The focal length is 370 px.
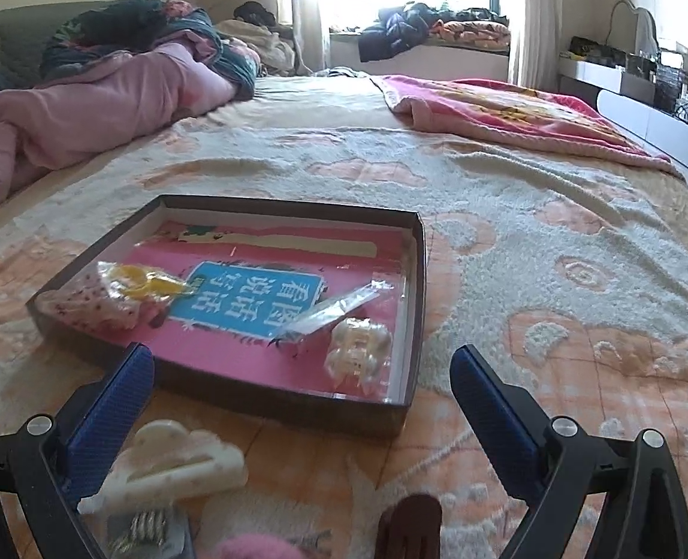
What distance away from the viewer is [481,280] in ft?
1.084

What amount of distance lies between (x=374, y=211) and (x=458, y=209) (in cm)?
14.3

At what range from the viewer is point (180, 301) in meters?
0.294

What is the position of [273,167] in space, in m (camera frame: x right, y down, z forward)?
(-0.108, -0.174, 0.546)

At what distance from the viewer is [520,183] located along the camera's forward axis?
515 mm

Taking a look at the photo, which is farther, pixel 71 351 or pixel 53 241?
pixel 53 241

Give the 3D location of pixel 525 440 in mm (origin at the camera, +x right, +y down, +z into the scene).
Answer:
(42, 37, 71)

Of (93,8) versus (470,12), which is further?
(470,12)

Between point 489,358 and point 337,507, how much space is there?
0.152 metres

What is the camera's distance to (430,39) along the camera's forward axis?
226.6cm

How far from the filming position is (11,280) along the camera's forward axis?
30.8 cm

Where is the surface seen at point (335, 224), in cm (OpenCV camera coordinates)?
(-0.9, -5.7, 37.9)

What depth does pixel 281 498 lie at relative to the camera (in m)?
0.167

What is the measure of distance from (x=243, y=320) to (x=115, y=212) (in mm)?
326

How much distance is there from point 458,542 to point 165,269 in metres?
0.330

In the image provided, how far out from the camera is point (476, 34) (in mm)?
2182

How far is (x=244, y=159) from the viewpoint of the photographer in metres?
0.550

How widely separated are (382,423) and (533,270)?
244mm

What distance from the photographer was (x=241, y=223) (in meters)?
0.398

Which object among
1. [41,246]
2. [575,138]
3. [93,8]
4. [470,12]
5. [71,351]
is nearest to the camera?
[71,351]

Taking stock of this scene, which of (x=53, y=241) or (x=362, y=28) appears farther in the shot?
(x=362, y=28)

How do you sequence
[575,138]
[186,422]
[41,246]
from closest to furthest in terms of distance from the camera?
[186,422] → [41,246] → [575,138]

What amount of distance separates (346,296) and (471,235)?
19.6 centimetres
